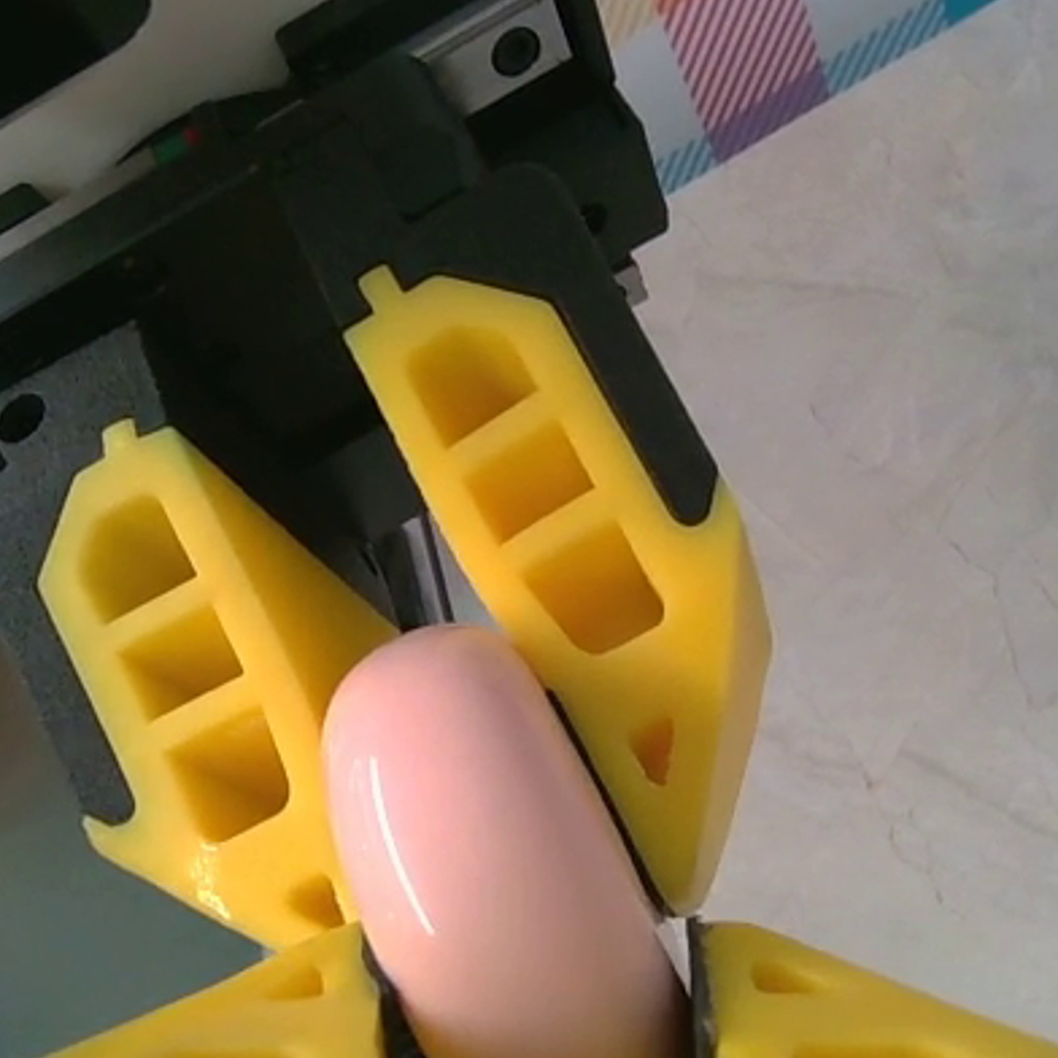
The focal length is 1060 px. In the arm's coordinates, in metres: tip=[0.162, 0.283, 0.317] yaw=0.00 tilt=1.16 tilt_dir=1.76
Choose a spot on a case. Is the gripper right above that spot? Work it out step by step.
Case: pixel (506, 881)
Going straight down, the gripper lands at: (549, 986)
Gap right in the image: about 0.006 m, after correcting for the viewing angle (in raw pixels, the point is left of the landing spot)
Gap up in the image: about 0.001 m
Image right, in the arm's axes = (cos(yaw), sin(yaw)) = (cos(0.00), sin(0.00)) = (1.000, 0.000)
Image up, in the arm's axes = (-sin(yaw), cos(yaw)) = (0.000, 1.000)
Move = gap right * image right + gap up * image up = 0.006 * (1.000, 0.000) + 0.001 * (0.000, 1.000) = (0.006, 0.001) m
New position = tip + move = (0.162, 0.283) + (0.006, 0.001) = (0.168, 0.284) m
Distance to move = sqrt(0.006^2 + 0.001^2) = 0.006 m
Lined up (within 0.02 m)? 0.006 < 0.02, so yes
